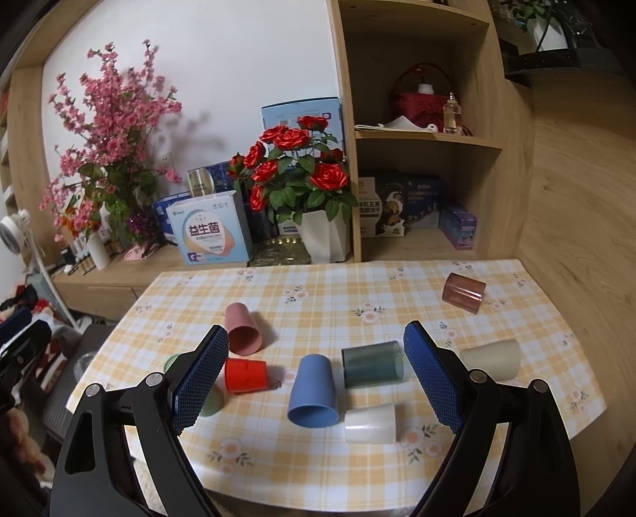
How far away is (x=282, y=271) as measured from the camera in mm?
691

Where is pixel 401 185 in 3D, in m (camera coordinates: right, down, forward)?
(0.289, -0.262, 0.754)

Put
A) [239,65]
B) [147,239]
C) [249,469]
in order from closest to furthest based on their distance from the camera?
[249,469] → [239,65] → [147,239]

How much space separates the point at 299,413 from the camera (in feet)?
1.04

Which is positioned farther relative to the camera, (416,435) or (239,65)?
(239,65)

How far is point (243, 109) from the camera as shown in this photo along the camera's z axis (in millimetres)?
797

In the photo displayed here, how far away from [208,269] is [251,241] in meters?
0.18

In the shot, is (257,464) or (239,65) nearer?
(257,464)

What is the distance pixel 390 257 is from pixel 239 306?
18.92 inches

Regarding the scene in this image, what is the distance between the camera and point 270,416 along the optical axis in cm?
32.9

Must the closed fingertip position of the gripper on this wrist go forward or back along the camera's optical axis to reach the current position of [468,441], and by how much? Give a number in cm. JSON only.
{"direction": "back", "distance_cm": 8.5}

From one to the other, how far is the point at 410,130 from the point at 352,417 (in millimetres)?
566

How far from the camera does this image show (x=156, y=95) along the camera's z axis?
2.436 ft

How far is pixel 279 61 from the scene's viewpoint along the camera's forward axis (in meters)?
0.69

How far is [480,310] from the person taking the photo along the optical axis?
461mm

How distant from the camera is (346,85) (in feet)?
1.43

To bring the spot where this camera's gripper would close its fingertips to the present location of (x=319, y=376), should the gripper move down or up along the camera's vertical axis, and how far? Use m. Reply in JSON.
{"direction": "down", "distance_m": 0.124}

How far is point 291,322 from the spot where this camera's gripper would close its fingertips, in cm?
39.7

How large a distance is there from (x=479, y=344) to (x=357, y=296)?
30.0 centimetres

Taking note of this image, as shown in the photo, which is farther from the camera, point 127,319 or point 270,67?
point 270,67

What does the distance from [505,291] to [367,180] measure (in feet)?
1.77

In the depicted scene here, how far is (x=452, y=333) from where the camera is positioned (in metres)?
0.42

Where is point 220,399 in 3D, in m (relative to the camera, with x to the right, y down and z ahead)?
(-0.158, 0.228, 0.348)

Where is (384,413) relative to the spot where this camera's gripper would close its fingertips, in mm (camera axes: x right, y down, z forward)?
(87, 152, 133)

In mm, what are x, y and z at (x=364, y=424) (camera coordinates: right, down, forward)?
(64, 204, 259)

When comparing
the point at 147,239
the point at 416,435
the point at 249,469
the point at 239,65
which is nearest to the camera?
the point at 249,469

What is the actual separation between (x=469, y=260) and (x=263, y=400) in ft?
2.31
